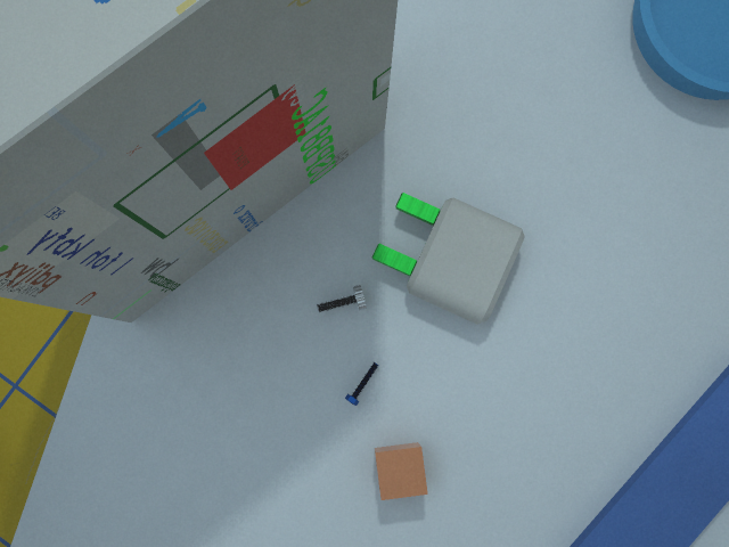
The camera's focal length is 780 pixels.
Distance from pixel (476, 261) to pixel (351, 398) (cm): 7.1
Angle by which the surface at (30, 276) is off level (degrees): 90
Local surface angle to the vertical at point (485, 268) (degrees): 90
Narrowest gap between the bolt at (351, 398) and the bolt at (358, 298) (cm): 2.1
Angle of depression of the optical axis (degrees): 83
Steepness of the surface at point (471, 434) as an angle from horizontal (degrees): 0
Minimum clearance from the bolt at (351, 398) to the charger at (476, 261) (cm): 3.0
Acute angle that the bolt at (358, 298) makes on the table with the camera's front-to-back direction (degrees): 73
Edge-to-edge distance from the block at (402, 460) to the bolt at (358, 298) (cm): 5.3
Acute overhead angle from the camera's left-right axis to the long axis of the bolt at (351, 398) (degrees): 56
